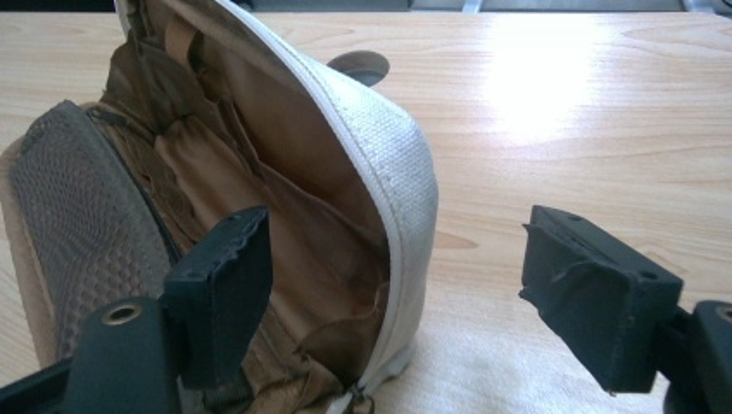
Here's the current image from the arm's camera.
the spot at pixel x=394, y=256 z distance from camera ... 8.6 centimetres
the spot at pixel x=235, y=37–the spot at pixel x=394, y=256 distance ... 9.3 centimetres
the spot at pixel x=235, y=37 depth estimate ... 12.5 centimetres
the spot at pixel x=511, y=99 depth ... 23.2 centimetres
